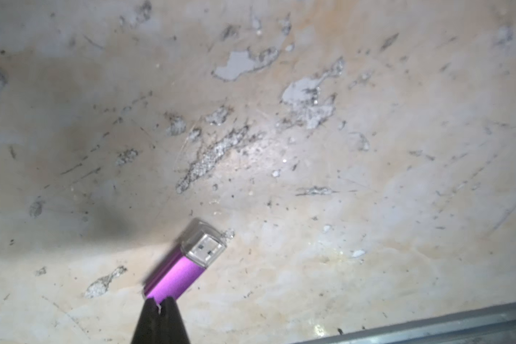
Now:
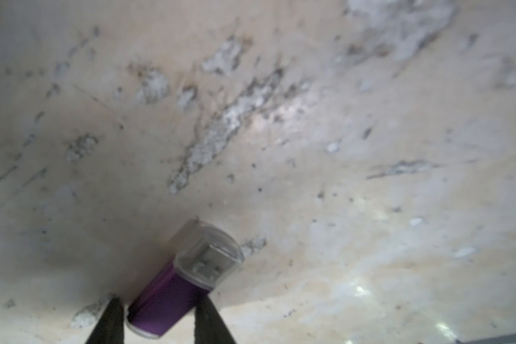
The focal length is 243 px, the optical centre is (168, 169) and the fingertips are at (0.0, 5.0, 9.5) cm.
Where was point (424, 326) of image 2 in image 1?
[339, 312]
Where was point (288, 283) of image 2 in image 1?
[248, 268]
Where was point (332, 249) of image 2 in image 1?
[277, 243]
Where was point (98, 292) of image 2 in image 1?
[113, 265]
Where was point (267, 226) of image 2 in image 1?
[236, 222]
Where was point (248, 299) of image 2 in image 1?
[219, 280]
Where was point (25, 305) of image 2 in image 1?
[53, 273]
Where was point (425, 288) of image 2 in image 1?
[337, 280]
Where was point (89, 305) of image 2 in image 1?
[103, 277]
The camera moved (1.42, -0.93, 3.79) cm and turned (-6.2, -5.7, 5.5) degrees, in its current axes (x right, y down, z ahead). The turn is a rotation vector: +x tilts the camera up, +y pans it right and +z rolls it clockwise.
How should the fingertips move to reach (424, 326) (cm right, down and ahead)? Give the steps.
In image 1: (339, 312)
Lens distortion: small
With the camera's turn undone = (339, 312) rotated by (6.2, 5.7, -5.5) degrees = (380, 270)
Disparity in y = 270 - 326 = -56 px
Pixels from centre = 270 - 169 = 101 px
Depth = (focal length · move down - pixels from centre · move ahead) / disparity = (243 · (-0.93) - 101 · 3.79) / (-56) = (-225.99 - 382.79) / (-56) = -608.78 / (-56) = 10.9 cm
Right of the camera ≈ 11.5 cm
Down from the camera ≈ 6.6 cm
Offset = (right, down, depth) - fingertips = (11.5, 6.6, 10.9) - (0.0, 5.0, 9.5) = (11.5, 1.6, 1.4) cm
Is that point where the fingertips would close? no
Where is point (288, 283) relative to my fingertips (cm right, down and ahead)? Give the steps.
In image 1: (248, 268)
Lens distortion: small
With the camera's turn undone = (248, 268) rotated by (6.2, 5.7, -5.5) degrees = (280, 233)
Disparity in y = 233 - 283 = -50 px
Pixels from centre = 233 - 169 = 64 px
Depth = (focal length · move down - pixels from centre · move ahead) / disparity = (243 · (-0.93) - 64 · 3.79) / (-50) = (-225.99 - 242.56) / (-50) = -468.55 / (-50) = 9.4 cm
Right of the camera ≈ 4.6 cm
Down from the camera ≈ 4.1 cm
Offset = (right, down, depth) - fingertips = (4.6, 4.1, 9.4) - (0.0, 5.0, 9.5) = (4.6, -0.9, -0.1) cm
Is that point where the fingertips would close? maybe
